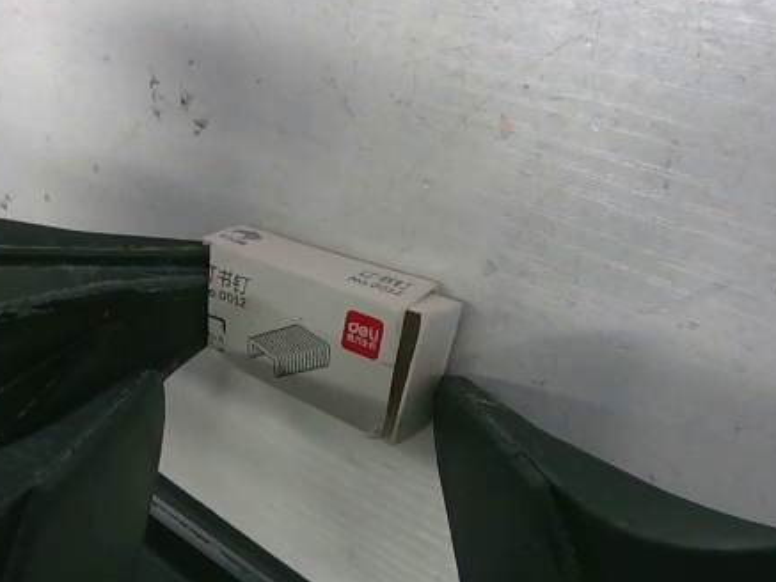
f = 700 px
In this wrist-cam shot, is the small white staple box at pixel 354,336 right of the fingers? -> yes
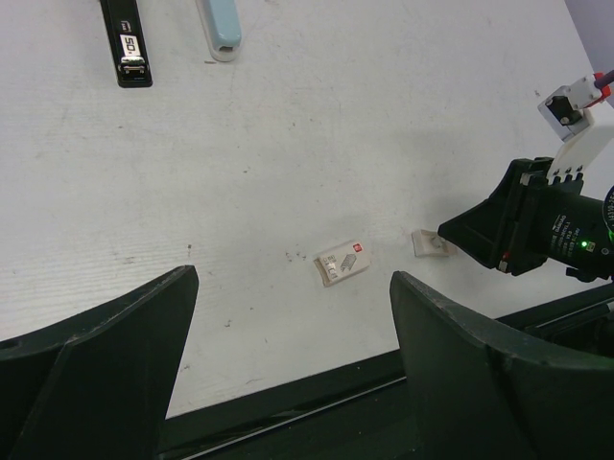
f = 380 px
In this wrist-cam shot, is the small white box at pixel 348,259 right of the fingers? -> yes
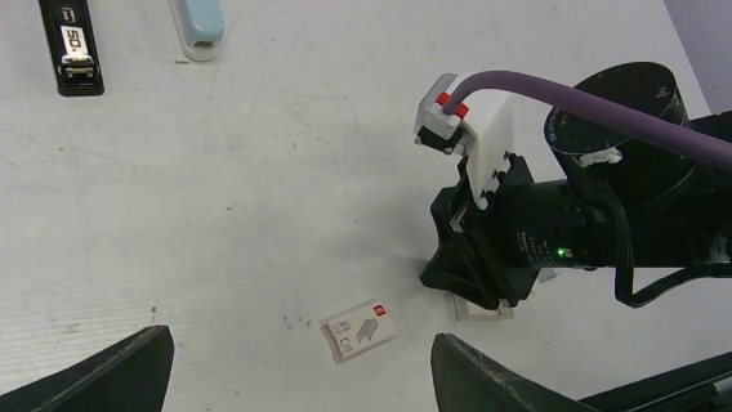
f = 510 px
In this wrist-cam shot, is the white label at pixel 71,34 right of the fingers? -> no
